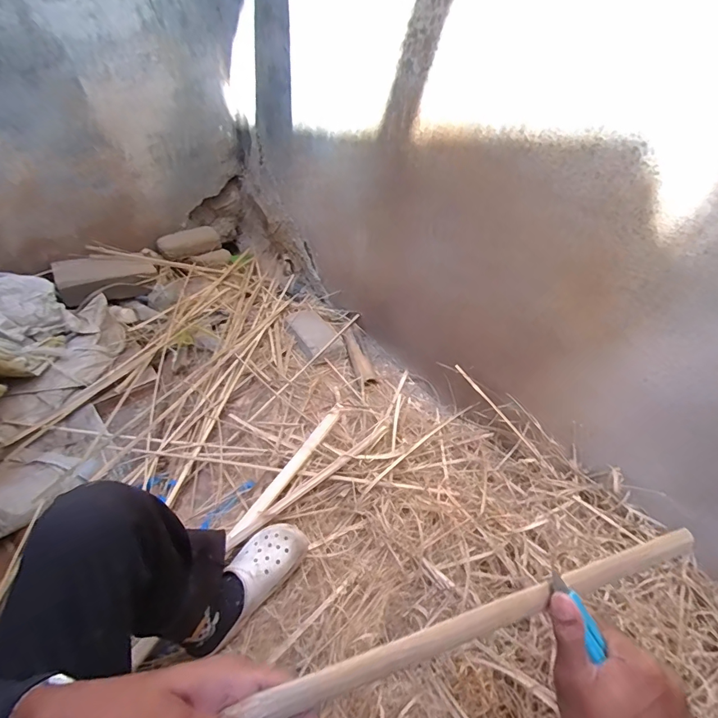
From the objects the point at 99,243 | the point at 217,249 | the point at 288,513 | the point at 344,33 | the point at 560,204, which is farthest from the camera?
the point at 217,249

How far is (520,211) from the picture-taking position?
0.776 meters

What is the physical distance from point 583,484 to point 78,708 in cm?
87.5

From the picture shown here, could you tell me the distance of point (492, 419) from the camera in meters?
1.010

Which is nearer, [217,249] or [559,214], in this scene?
[559,214]

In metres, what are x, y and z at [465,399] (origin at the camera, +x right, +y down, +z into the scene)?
(0.269, 0.102, 1.066)

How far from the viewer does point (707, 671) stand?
25.79 inches

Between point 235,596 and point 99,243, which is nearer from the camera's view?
point 235,596

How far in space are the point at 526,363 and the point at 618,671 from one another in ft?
2.196

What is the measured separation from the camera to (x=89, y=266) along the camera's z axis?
50.06 inches

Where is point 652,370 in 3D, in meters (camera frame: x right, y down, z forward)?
(0.478, 0.019, 0.686)

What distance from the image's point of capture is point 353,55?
1153 mm

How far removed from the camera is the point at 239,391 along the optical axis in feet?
3.789

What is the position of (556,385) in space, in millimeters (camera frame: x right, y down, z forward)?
(399, 54, 850)

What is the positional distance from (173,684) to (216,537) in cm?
42.7

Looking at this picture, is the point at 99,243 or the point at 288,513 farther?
the point at 99,243

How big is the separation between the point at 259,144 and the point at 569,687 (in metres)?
1.452

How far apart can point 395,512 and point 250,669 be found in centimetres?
64.5

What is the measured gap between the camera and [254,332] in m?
1.271

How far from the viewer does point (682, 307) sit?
0.614m

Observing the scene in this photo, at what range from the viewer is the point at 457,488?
2.966ft

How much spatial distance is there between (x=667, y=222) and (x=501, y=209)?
0.297 m

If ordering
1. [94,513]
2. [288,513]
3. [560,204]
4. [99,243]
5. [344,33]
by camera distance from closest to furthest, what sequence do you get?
[94,513] → [560,204] → [288,513] → [344,33] → [99,243]
